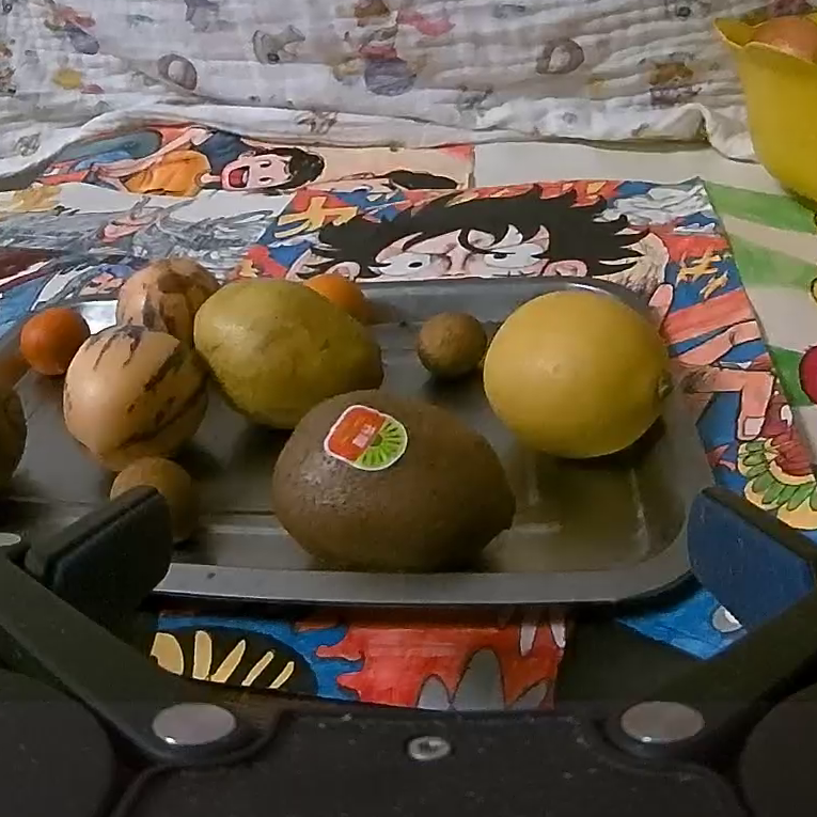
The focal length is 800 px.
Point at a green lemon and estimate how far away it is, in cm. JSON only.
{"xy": [282, 350], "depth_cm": 27.3}
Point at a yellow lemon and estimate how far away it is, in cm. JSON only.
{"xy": [575, 372], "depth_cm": 24.3}
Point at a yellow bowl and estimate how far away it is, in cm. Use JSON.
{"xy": [813, 139], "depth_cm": 40.6}
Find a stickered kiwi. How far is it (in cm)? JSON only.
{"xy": [391, 480], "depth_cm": 20.2}
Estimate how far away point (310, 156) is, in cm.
60.5
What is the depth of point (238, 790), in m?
0.05
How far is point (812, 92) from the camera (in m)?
0.39
